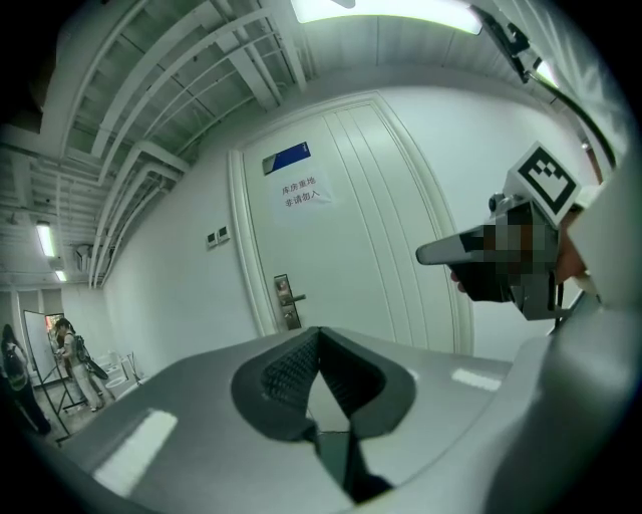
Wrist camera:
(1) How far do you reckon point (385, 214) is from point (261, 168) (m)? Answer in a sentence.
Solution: I get 0.731 m.
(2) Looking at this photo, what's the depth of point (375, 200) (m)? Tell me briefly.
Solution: Around 0.654 m.
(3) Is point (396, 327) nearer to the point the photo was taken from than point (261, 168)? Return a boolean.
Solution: True
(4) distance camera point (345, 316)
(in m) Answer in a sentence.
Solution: I'd say 0.662 m.
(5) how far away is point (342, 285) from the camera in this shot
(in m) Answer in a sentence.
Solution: It's about 0.670 m away.
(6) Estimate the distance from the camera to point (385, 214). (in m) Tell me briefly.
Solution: Close to 0.643 m.
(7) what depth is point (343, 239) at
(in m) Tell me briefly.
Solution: 0.677 m from the camera.
